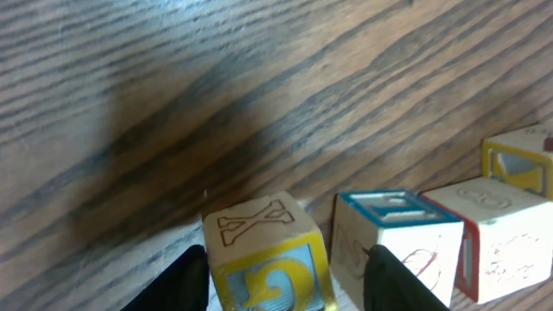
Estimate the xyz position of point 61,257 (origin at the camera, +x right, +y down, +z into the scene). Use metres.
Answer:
(-0.064, 0.030, 0.105)

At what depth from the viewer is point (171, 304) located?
7.0cm

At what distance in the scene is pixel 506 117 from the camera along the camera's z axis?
0.14 meters

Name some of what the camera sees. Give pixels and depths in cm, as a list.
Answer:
- end block [264,259]: 9.0 cm

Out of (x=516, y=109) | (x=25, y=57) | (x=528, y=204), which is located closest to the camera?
(x=25, y=57)

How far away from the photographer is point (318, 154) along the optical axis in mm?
118

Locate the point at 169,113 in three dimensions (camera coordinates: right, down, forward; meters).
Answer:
(-0.031, -0.012, 0.102)

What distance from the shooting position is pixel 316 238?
0.09 m

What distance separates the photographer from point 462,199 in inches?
4.80

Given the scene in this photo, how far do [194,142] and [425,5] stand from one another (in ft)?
0.29

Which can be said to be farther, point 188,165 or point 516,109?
point 516,109

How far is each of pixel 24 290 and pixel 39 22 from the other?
7.7 cm

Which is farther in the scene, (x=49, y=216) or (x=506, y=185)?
(x=506, y=185)

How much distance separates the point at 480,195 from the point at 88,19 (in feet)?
0.45

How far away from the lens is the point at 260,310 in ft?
0.30

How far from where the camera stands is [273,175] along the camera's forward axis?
0.12m

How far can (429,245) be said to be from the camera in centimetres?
10.1
